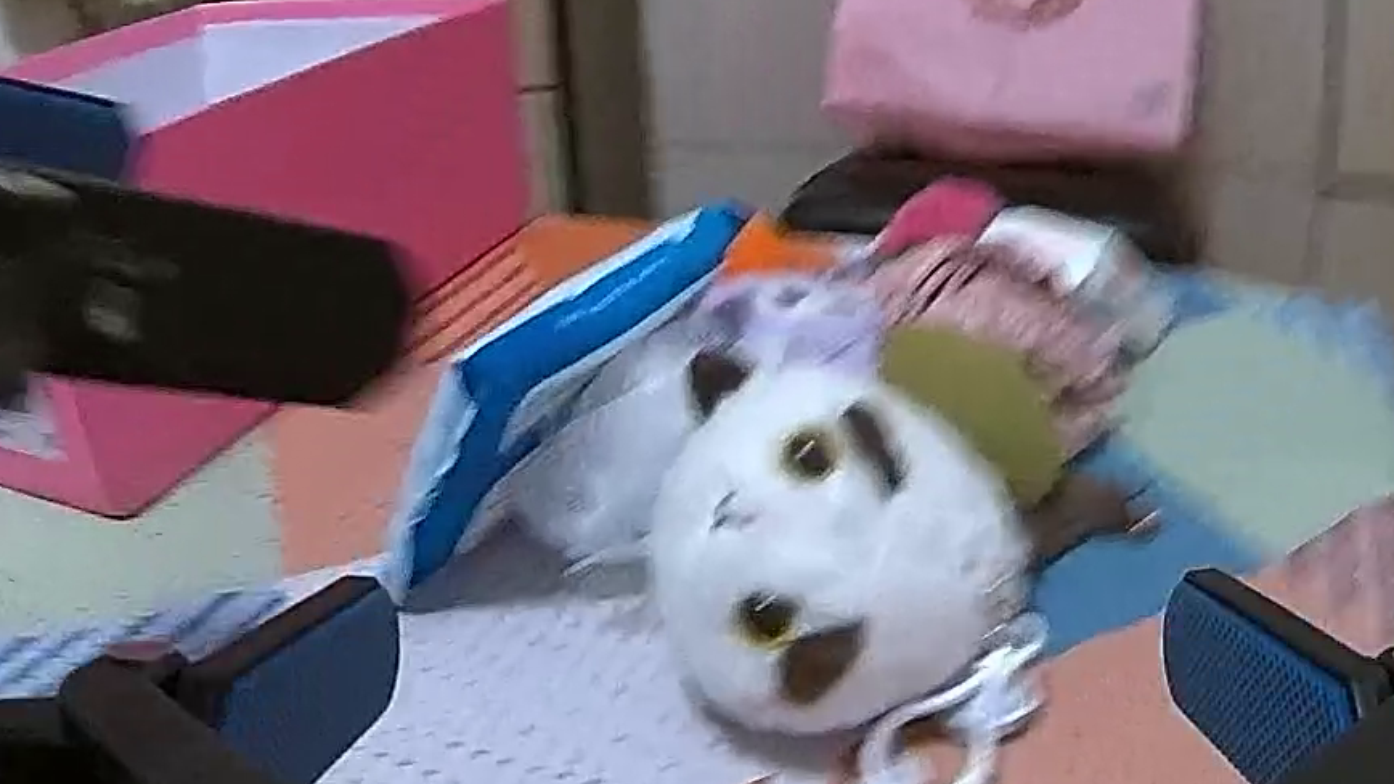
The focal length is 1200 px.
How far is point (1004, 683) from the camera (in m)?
0.237
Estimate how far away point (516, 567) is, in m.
0.310
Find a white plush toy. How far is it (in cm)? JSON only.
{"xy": [839, 553], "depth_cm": 21.6}
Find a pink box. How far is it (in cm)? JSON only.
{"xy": [357, 111], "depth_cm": 42.6}
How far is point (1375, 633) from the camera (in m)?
0.265
